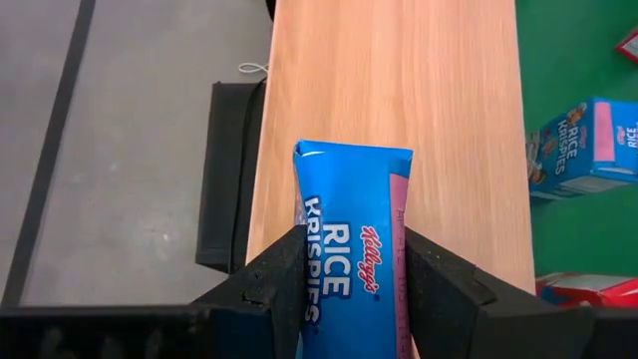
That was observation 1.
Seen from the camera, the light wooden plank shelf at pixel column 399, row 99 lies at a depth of 26 cm.
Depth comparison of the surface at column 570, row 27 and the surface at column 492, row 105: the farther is the surface at column 570, row 27.
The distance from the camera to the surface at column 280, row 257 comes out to 8 cm.
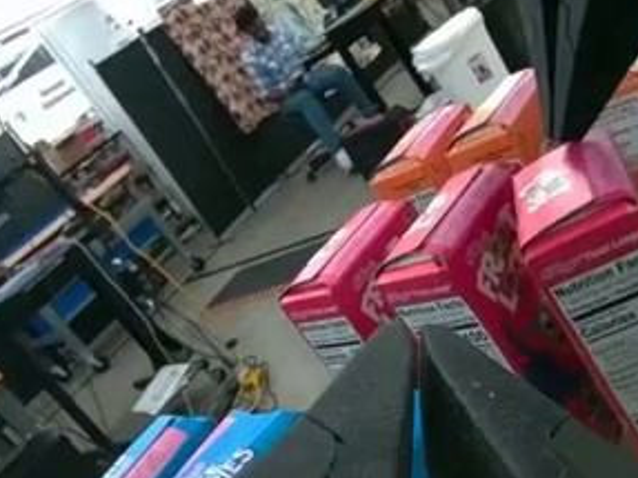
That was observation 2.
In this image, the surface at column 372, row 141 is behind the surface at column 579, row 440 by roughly 421 cm.
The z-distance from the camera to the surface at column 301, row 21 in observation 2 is 509 cm.
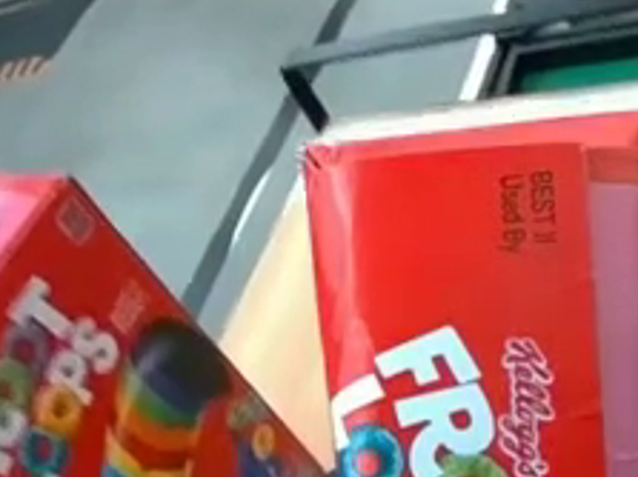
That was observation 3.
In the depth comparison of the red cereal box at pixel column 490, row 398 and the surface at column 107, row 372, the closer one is the red cereal box at pixel column 490, row 398.
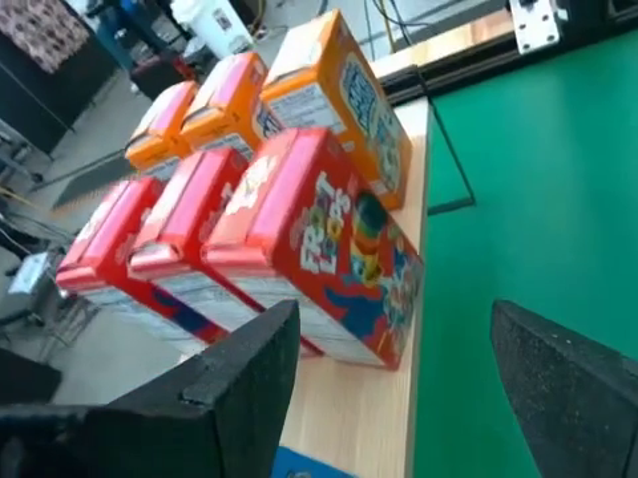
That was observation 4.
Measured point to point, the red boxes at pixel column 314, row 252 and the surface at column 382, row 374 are 10 cm apart.
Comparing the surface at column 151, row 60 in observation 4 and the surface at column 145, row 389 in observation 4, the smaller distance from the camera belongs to the surface at column 145, row 389 in observation 4.
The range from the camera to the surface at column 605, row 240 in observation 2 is 22 cm.
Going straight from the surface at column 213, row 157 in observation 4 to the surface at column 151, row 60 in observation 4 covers 397 cm.
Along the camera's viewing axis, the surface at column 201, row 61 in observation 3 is 284 cm out.
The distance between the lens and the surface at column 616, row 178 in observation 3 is 8 cm.
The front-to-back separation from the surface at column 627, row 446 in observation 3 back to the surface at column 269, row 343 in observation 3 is 23 cm.
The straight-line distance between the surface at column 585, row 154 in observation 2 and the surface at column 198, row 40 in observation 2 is 549 cm.
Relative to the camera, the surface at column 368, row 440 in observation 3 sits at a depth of 8 cm.
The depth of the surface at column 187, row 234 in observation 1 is 122 cm.
